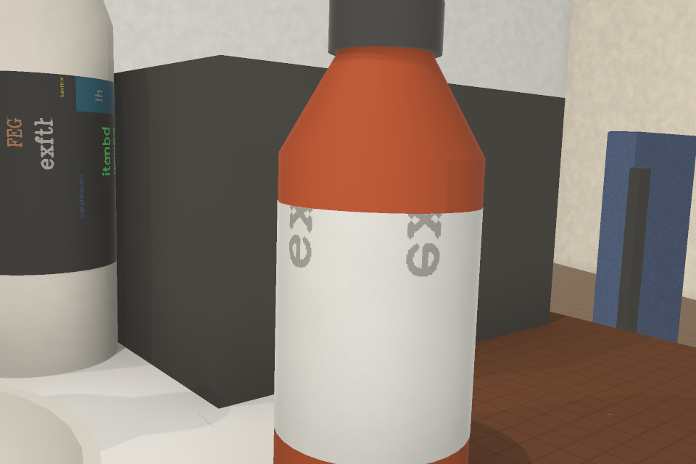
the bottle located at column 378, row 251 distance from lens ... 152 millimetres
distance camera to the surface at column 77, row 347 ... 261 millimetres
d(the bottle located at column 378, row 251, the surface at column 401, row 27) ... 54 millimetres
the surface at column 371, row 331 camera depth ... 155 millimetres
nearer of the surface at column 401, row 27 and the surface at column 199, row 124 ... the surface at column 401, row 27
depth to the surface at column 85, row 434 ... 128 millimetres
